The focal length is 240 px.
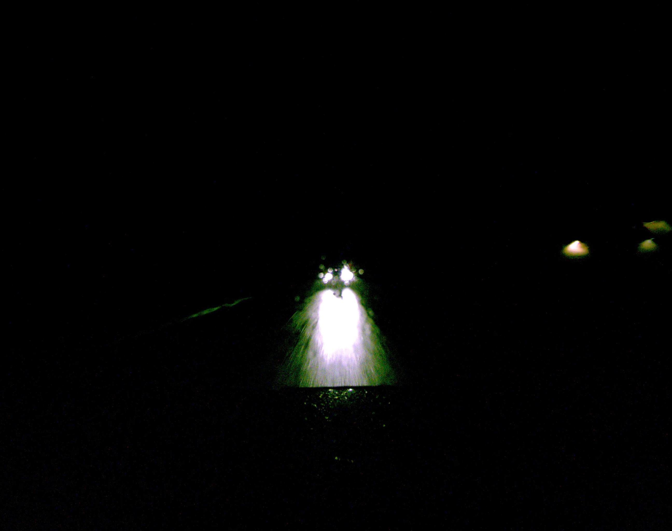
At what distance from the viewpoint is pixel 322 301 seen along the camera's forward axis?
1151cm

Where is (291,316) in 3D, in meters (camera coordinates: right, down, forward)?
(-1.58, 1.66, 8.12)

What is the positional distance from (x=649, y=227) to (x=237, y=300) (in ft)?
345

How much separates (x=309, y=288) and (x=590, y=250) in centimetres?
6092

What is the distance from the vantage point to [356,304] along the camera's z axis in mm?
10163

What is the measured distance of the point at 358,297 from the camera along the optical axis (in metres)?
12.8

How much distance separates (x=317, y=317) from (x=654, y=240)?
75652mm

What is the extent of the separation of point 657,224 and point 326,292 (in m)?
99.5

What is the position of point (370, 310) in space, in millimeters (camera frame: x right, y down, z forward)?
(1263, 1588, 8861)

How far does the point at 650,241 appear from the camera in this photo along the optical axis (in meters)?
47.3

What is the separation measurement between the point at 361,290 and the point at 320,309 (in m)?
7.45

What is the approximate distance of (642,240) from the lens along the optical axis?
47.4 meters

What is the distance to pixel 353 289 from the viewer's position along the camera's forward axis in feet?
55.7

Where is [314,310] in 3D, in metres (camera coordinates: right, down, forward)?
(-0.89, 1.65, 9.15)

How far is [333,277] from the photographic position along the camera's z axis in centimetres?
1866

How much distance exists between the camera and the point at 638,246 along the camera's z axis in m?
47.4

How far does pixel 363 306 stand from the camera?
9.74 meters
